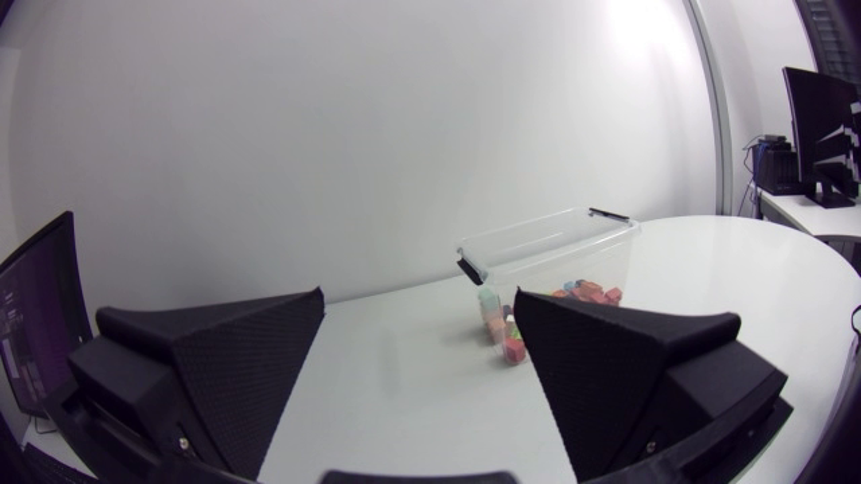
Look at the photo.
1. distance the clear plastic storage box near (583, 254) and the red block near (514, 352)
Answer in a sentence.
That's roughly 7.0 inches.
